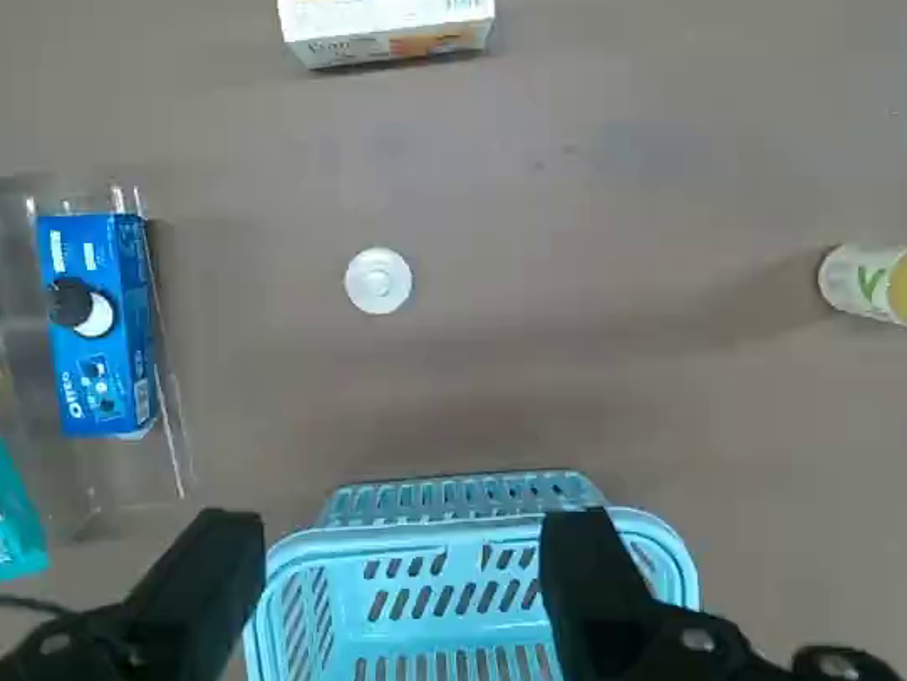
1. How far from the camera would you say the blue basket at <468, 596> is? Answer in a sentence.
By my estimate, the blue basket at <468, 596> is 0.638 m from the camera.
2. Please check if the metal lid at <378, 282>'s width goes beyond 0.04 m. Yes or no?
Yes.
